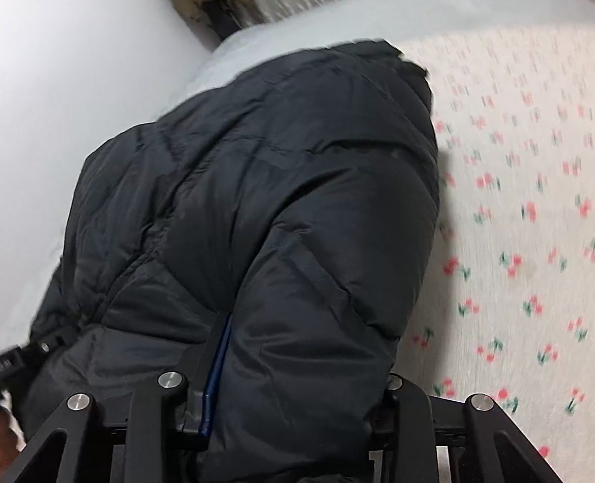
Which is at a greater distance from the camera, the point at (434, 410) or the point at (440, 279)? The point at (440, 279)
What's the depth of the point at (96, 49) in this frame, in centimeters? 126.4 centimetres
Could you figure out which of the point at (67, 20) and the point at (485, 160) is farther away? The point at (67, 20)
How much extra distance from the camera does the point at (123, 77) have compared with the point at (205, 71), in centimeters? 31.8 centimetres
